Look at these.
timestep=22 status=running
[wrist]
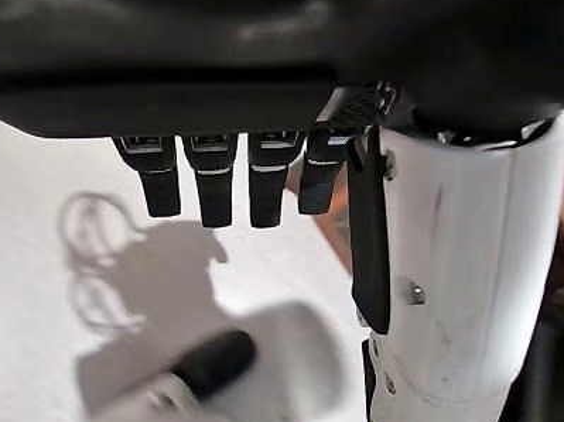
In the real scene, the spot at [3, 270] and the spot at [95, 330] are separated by 13.8 cm, point to point.
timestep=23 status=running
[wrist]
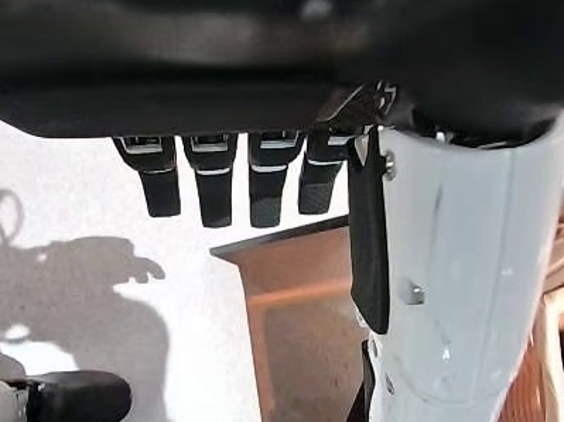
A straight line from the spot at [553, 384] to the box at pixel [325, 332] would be 36.6 cm long.
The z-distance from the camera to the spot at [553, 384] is 26.7 cm.
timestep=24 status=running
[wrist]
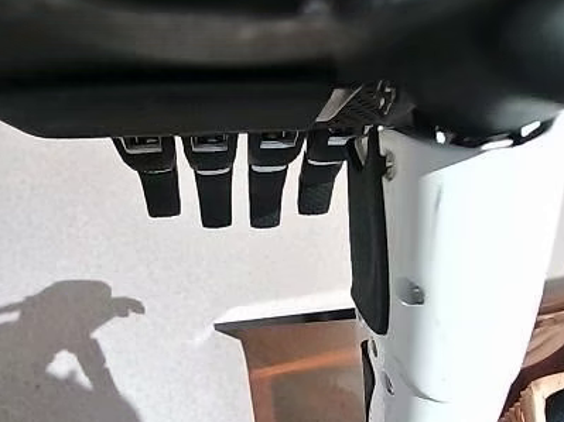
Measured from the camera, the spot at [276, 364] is 62.8 cm away.
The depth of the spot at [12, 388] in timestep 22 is 50.8 cm.
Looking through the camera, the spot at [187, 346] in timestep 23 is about 54.0 cm away.
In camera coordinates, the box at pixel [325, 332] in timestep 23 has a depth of 61.4 cm.
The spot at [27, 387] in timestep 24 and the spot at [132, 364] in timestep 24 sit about 12.1 cm from each other.
